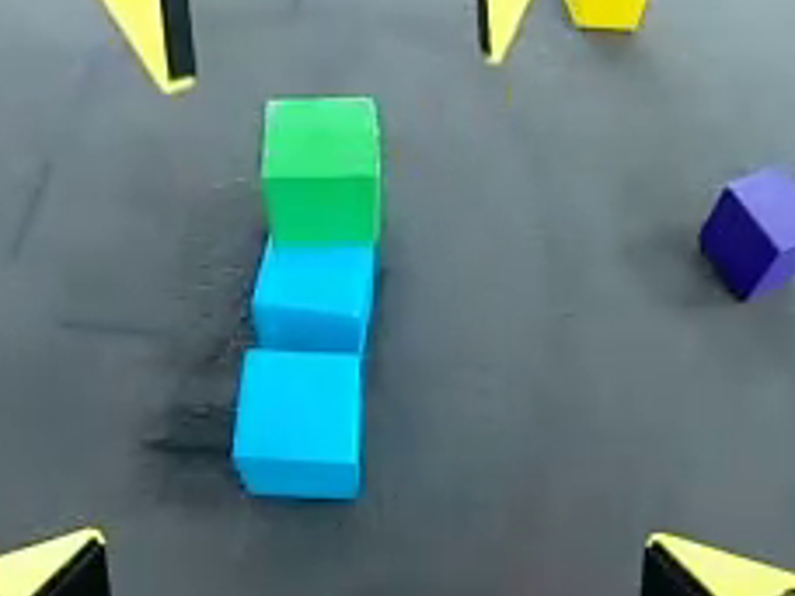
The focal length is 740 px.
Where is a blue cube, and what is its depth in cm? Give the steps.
Pixel: (294, 451)
Edge pixels: (238, 423), (360, 423)
Apparent size = 360 − 238 = 122 px
True size ≈ 3.0 cm
Distance from the camera = focal length × true size ÷ apparent size = 740 × 3.0 ÷ 122 = 18.2 cm
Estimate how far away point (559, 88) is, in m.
0.295
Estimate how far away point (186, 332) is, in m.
0.226
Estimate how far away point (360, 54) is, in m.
0.305
